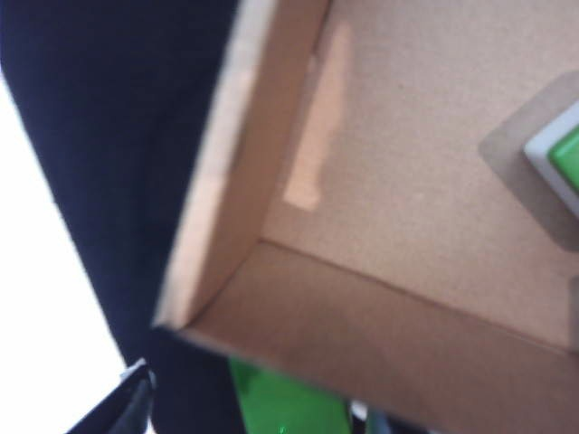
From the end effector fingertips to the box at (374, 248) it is 0.06 m.
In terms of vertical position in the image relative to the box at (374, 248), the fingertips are further down.
